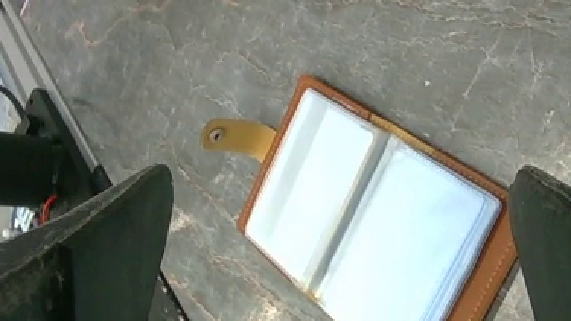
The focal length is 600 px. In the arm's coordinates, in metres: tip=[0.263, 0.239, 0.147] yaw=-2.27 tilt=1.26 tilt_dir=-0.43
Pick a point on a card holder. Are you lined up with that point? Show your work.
Card holder: pixel (387, 228)
Going straight down, the gripper lands at: (539, 216)
Error right in the image ≈ -0.073 m
Error up in the image ≈ -0.001 m
Image right, in the arm's axes = (cos(yaw), sin(yaw)) = (cos(-2.27), sin(-2.27)) = (-0.644, -0.765)
Image up, in the arm's axes = (-sin(yaw), cos(yaw)) = (0.765, -0.644)
Move = error right × image right + error up × image up = -0.073 × (-0.644, -0.765) + (-0.001) × (0.765, -0.644) = (0.046, 0.056) m
Target = tip + move = (0.263, 0.239) + (0.046, 0.056) = (0.309, 0.295) m
Length of the move = √(0.046² + 0.056²) = 0.072 m
Lined up (within 0.02 m)? 0.072 ≥ 0.02, so no
